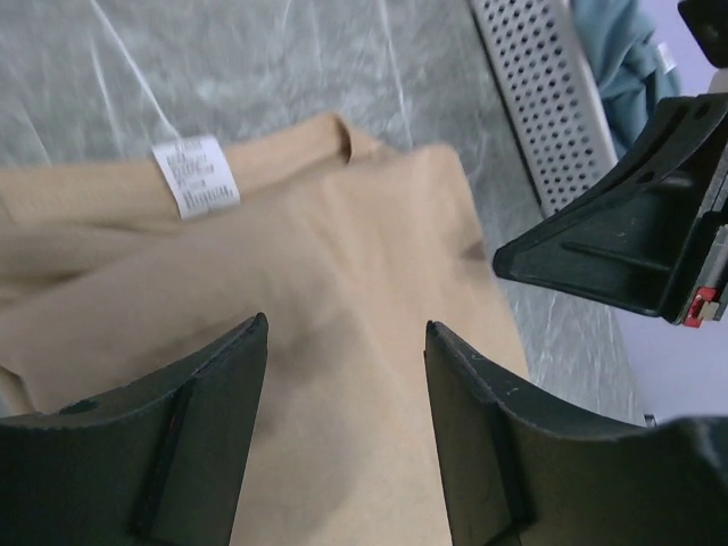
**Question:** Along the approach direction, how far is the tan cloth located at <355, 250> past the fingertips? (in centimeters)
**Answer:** Something like 6.6 centimeters.

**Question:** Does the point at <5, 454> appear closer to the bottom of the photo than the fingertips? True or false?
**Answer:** True.

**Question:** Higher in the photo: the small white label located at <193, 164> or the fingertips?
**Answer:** In the photo, the small white label located at <193, 164> appears higher than the fingertips.

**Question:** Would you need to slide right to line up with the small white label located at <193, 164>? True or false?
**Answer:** false

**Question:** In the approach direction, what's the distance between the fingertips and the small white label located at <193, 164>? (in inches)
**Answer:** About 2.8 inches along the axis.

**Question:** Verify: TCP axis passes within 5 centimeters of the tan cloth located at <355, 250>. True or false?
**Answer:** true

